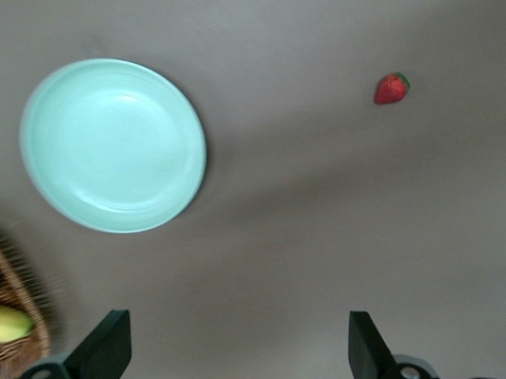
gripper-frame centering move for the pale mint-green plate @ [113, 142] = 16 centimeters to the left; 8 centimeters up.
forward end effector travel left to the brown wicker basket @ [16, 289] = 27 centimeters.
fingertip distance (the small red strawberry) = 32 centimeters.
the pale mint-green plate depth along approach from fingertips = 27 centimeters.
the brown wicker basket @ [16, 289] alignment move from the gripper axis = 29 centimeters to the left; 10 centimeters down.
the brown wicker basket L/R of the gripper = Left.
